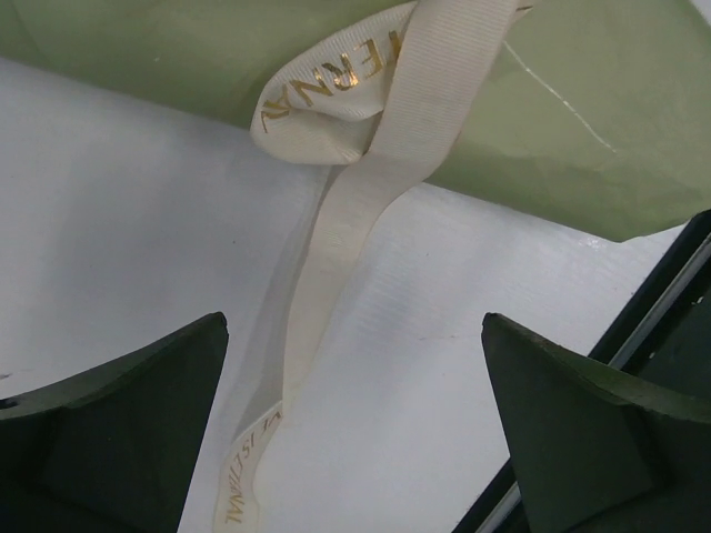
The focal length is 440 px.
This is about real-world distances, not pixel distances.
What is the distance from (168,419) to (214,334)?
0.037 metres

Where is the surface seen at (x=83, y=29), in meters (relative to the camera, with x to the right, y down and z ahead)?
(-0.068, -0.061, 0.107)

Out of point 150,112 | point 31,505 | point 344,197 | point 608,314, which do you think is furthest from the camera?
point 608,314

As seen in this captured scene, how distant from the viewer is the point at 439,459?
25.7 centimetres

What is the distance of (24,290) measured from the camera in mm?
183

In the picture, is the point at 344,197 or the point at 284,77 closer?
the point at 284,77

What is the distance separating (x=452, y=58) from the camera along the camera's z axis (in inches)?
4.48

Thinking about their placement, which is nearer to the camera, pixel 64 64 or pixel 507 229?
pixel 64 64

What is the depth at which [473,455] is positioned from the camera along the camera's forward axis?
0.261 metres

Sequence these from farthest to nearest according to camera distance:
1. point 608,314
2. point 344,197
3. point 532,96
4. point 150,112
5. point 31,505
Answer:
point 608,314, point 344,197, point 150,112, point 532,96, point 31,505

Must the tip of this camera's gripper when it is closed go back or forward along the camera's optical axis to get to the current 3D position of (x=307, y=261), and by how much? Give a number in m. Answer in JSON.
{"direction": "forward", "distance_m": 0.049}

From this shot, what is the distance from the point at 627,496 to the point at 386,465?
200 millimetres

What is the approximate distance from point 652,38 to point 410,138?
8.4 centimetres

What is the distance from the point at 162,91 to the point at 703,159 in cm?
19.0

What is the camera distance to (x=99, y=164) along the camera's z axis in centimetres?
16.9

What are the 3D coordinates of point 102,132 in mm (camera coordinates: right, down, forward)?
(-97, -54, 164)

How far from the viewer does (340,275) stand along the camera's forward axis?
0.668 feet

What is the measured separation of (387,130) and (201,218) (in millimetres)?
95

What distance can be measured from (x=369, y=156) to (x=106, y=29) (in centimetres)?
7.7

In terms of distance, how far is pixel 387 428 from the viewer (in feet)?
0.795

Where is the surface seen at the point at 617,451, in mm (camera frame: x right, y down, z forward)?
(43, 30, 71)

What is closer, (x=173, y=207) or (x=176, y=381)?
(x=176, y=381)

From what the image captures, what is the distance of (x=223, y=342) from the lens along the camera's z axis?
148mm

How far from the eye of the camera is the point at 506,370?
0.413ft

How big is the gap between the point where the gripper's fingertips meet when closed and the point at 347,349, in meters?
0.073

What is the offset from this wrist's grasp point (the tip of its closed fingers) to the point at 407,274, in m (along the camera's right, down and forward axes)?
(0.026, -0.016, 0.060)

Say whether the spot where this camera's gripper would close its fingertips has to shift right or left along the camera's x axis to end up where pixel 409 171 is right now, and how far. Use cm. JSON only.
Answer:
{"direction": "right", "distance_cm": 1.9}
